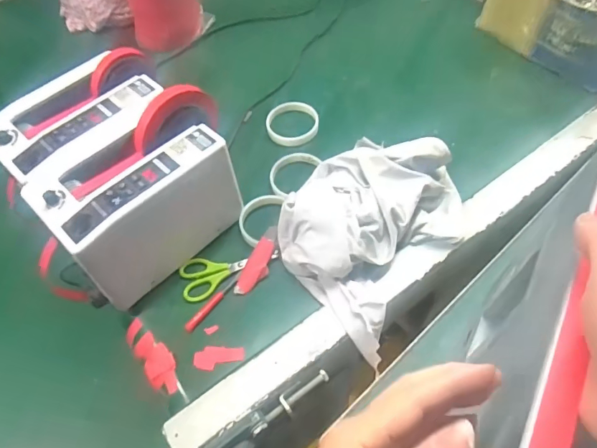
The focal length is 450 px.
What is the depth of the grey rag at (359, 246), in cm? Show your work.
Edge pixels: (372, 142), (373, 369)
Actual span ≈ 29.4 cm
Apparent span = √((373 − 372)² + (369 − 142)²) = 227 px
Distance = focal length × actual span / apparent span = 450 × 29.4 / 227 = 58.3 cm
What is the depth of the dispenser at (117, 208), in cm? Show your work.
Edge pixels: (50, 233), (212, 98)
Actual span ≈ 26.5 cm
Apparent span = √((212 − 50)² + (233 − 98)²) = 211 px
Distance = focal length × actual span / apparent span = 450 × 26.5 / 211 = 56.5 cm
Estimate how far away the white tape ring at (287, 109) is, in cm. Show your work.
Edge pixels: (265, 124), (319, 124)
Actual span ≈ 8.7 cm
Apparent span = 319 − 265 = 54 px
Distance = focal length × actual span / apparent span = 450 × 8.7 / 54 = 72.5 cm
